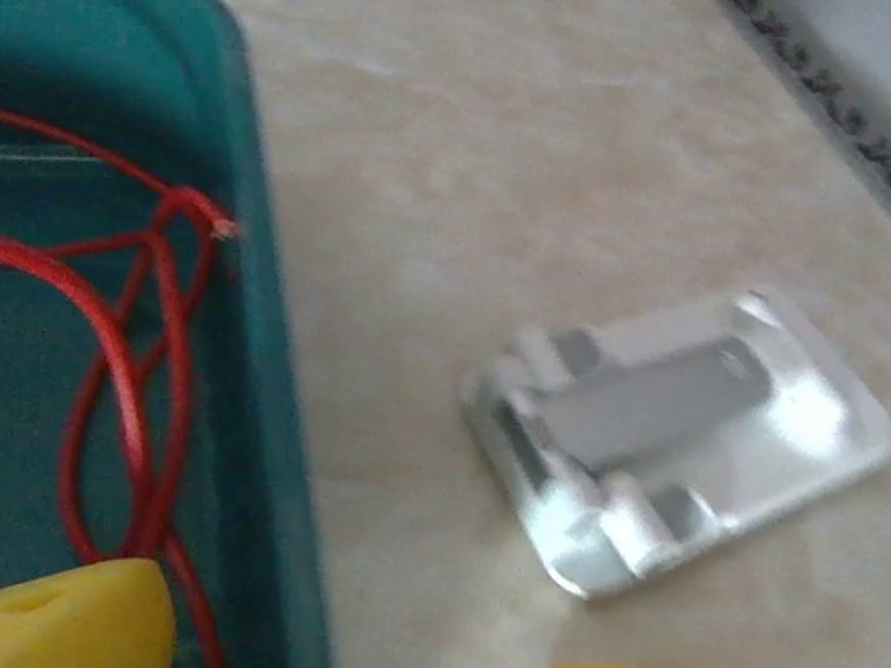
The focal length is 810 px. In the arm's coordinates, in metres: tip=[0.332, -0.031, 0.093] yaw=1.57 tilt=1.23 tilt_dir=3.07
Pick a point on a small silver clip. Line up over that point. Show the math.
Small silver clip: pixel (677, 434)
Going straight down, the gripper lands: below the picture
Error right in the picture ≈ 0.041 m
Error up in the picture ≈ 0.074 m
Picture right, in the arm's axes = (cos(yaw), sin(yaw)) = (cos(1.57), sin(1.57)) = (0.001, 1.000)
Picture up, in the arm's axes = (-sin(yaw), cos(yaw)) = (-1.000, 0.001)
Move = error right * picture right + error up * picture up = 0.041 * (0.001, 1.000) + 0.074 * (-1.000, 0.001) = (-0.074, 0.041) m
Goal = tip + move = (0.332, -0.031) + (-0.074, 0.041) = (0.258, 0.010) m
Distance to move = sqrt((-0.074)^2 + 0.041^2) = 0.085 m
Lined up already (within 0.02 m)? 0.085 >= 0.02, so no
